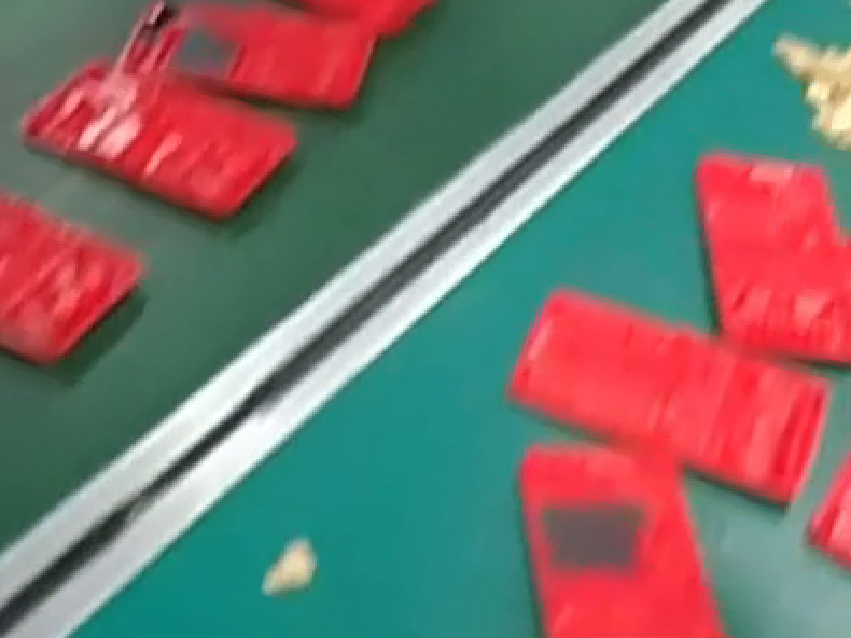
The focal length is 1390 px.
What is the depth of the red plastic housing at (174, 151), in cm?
66.6
